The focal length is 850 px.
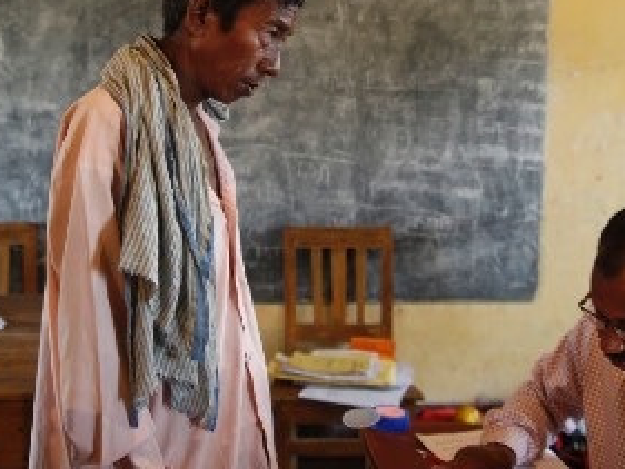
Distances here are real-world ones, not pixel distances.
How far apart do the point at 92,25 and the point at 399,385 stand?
1.91m

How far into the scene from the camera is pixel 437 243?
3715mm

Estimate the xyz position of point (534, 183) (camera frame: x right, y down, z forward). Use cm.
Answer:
(95, -22, 373)

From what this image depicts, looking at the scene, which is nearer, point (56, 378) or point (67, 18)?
point (56, 378)

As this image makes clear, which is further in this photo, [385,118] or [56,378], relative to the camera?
[385,118]

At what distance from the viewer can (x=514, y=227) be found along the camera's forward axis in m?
3.75

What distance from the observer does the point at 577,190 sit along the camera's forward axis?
3760 millimetres

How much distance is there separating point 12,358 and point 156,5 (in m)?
1.81

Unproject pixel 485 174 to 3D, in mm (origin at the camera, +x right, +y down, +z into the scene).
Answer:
(734, -254, 3699)

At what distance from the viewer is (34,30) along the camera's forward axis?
3.43 m

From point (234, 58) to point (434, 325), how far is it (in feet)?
8.70

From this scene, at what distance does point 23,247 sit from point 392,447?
2.33 m

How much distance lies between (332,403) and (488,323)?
4.17 ft

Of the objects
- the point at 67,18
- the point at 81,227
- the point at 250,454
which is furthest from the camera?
the point at 67,18

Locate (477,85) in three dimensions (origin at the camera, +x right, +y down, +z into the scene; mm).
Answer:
(684, -622, 3650)

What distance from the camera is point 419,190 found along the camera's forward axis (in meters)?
3.67

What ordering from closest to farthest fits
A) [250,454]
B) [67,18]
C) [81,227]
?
[81,227], [250,454], [67,18]

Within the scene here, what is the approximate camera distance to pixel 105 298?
1143mm

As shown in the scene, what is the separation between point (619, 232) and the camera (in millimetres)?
1313

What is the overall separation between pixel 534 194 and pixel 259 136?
121 cm

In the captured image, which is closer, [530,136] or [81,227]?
[81,227]

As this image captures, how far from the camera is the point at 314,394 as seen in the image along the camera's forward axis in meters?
2.76

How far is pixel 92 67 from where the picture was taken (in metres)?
3.47
